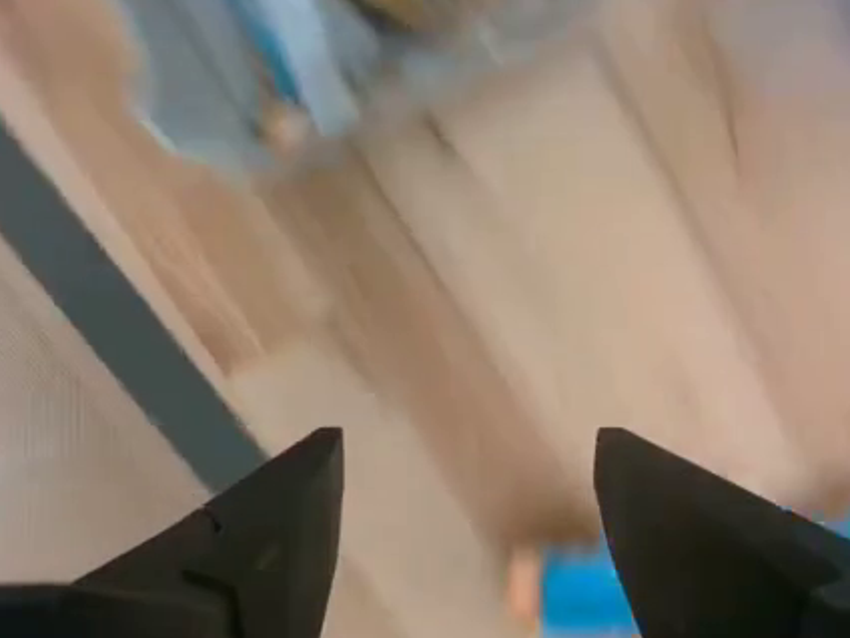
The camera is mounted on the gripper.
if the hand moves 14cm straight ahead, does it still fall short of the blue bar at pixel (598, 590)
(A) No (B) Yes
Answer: (A) No
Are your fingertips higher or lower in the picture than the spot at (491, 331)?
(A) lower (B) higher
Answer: (A) lower
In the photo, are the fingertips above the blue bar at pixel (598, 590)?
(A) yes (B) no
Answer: (A) yes
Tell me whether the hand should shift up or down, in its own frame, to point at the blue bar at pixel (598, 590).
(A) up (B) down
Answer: (B) down
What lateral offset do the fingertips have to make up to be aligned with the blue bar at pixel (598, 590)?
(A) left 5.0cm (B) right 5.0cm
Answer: (B) right 5.0cm
